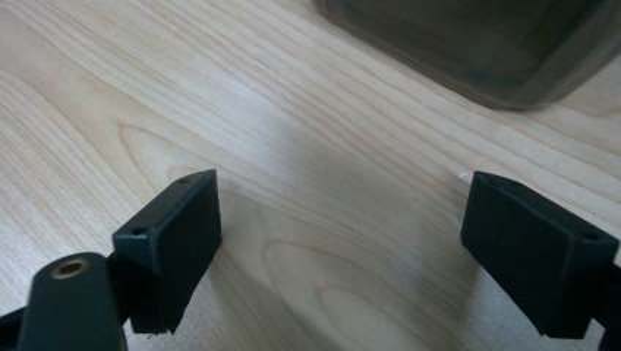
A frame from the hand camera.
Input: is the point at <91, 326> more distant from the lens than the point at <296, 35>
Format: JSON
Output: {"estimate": false}
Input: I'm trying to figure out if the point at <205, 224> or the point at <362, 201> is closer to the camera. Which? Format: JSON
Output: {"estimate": "point at <205, 224>"}
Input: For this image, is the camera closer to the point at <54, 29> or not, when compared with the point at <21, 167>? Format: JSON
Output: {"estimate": false}
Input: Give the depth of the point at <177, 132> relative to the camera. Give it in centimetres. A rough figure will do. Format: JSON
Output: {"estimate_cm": 12}
